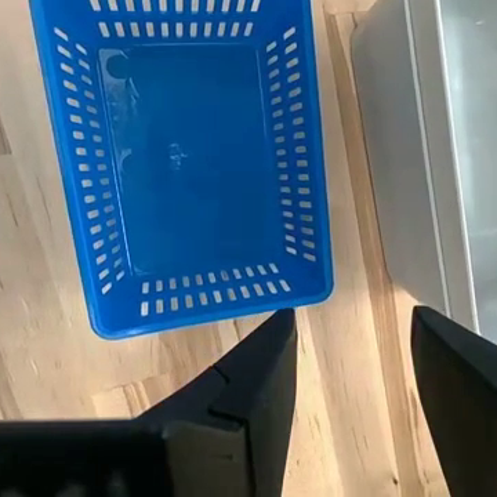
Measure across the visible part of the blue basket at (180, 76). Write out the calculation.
Actual span ≈ 11.0 cm
Edges: (62, 170), (321, 145)
Span in pixels = √((321 − 62)² + (170 − 145)²) = 260 px
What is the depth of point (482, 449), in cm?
7.1
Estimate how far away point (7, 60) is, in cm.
21.8
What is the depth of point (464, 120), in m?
0.29
